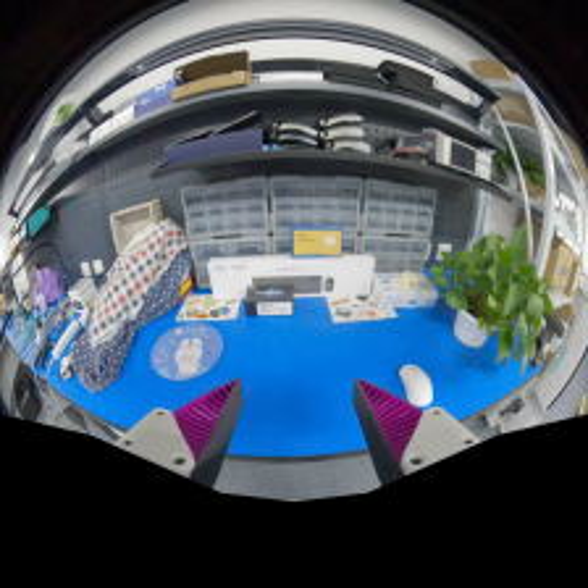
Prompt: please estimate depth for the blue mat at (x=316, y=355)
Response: 543 mm

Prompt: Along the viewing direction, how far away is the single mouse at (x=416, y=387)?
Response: 399 mm

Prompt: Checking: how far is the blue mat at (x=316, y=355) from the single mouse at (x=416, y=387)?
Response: 249 mm

